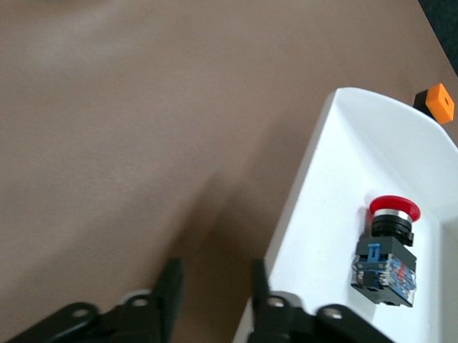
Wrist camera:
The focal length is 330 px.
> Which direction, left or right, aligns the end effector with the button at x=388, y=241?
Right
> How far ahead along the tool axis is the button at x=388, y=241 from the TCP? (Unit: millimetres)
75 millimeters
